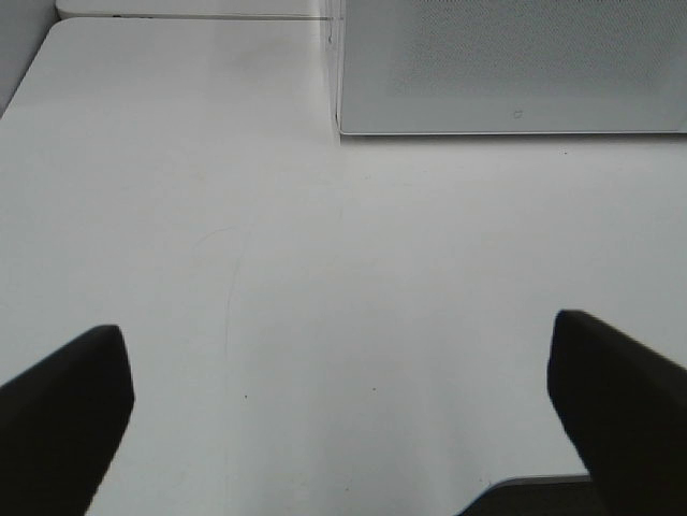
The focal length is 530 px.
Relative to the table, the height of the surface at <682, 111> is 35 mm.
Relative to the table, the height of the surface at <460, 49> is 104 mm.
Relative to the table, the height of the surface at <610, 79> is 72 mm.
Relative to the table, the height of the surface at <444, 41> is 113 mm.
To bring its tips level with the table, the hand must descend 244 mm.
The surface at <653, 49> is 102 mm above the table.
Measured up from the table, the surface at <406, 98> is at 56 mm.
